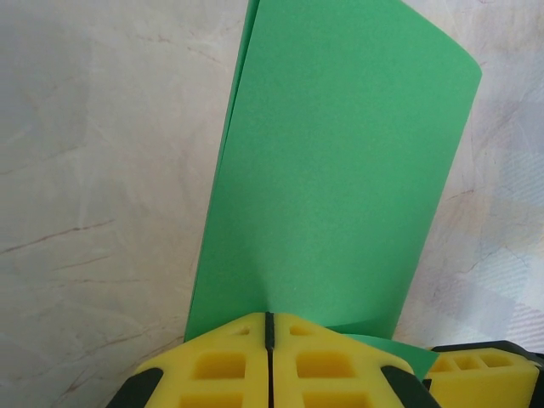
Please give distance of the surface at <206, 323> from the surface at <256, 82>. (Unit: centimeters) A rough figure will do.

about 6cm

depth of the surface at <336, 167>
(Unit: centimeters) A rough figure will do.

about 9cm

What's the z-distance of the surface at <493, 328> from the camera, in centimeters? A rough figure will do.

about 25cm

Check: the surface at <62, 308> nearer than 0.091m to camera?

yes

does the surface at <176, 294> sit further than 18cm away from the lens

no

